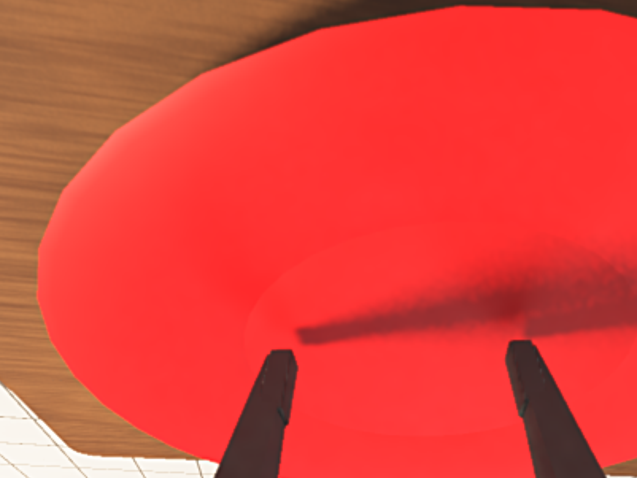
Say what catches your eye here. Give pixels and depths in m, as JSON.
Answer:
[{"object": "plate", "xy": [463, 243], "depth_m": 0.099}]

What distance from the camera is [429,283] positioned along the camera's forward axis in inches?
4.38

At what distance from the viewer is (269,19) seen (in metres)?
0.075

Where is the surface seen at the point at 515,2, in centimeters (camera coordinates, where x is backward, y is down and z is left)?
(-6.6, -4.0, -3.4)

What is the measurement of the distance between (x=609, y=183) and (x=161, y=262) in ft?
0.332

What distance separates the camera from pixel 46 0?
0.079 meters

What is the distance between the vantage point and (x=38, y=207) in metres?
0.114

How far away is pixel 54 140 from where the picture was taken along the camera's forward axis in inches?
3.91

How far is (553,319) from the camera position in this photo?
0.116 m

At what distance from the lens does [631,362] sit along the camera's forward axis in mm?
127

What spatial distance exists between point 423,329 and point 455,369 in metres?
0.028

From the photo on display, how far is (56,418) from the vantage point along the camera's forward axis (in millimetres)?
205

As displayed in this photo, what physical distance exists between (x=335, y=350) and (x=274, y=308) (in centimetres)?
2.8

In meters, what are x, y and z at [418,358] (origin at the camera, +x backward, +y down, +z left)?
(-0.138, 0.042, -0.036)
